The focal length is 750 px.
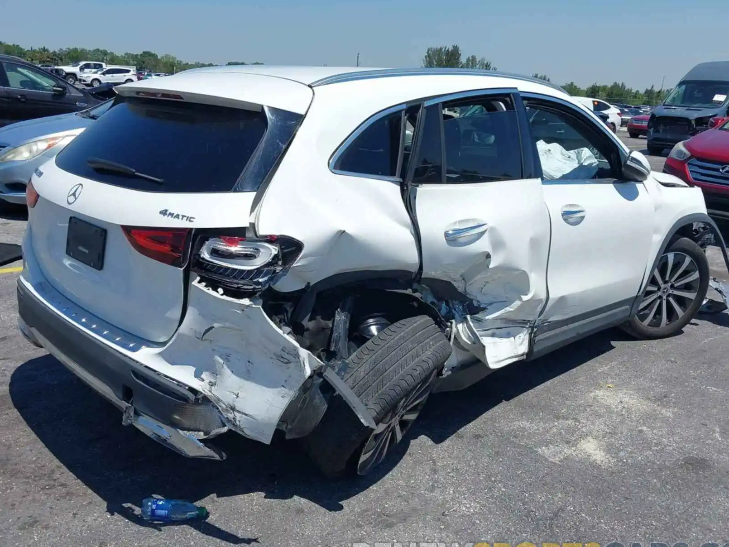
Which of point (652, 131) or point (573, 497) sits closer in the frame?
point (573, 497)

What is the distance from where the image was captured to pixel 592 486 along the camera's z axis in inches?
140

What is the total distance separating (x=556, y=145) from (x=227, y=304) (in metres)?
2.82

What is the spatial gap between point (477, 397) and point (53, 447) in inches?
90.7

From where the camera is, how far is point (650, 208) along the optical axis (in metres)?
4.86

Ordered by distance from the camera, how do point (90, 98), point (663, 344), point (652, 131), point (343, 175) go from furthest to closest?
point (652, 131), point (90, 98), point (663, 344), point (343, 175)

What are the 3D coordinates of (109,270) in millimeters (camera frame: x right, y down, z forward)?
(-1049, -12, 3101)

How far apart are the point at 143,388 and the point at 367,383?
901mm

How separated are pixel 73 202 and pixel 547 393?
2.88 m

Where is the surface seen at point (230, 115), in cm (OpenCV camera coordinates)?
(-57, -67, 319)

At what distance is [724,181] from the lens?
27.9ft

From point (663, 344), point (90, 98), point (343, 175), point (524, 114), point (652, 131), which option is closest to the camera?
point (343, 175)

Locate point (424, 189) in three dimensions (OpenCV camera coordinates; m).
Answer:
(0.28, -0.39, 3.50)

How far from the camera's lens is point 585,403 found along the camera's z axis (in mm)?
4442

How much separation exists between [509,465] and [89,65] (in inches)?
1963

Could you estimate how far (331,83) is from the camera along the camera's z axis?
3.35 metres

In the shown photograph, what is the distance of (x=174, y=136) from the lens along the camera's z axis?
3256 millimetres

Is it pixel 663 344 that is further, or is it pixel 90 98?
pixel 90 98

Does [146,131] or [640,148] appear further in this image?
[640,148]

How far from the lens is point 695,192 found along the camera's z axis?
5.42 meters

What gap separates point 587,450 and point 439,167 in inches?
64.9

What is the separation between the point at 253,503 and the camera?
10.7 feet

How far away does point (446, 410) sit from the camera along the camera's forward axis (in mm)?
4262
